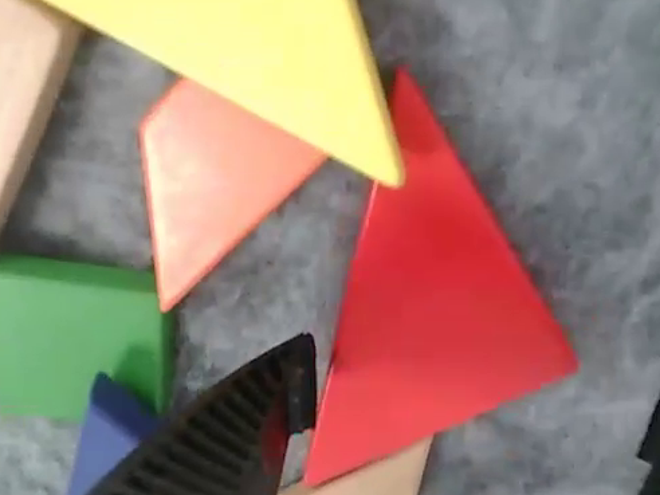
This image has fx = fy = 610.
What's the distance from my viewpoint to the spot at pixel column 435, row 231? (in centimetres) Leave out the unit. 11
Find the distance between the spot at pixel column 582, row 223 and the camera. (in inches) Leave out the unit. 4
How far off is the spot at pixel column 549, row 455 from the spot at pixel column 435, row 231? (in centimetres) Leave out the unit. 7
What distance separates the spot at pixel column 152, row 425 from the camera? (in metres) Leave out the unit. 0.13
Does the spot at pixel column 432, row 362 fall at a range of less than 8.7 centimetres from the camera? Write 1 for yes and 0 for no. 0
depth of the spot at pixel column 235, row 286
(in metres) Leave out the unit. 0.13
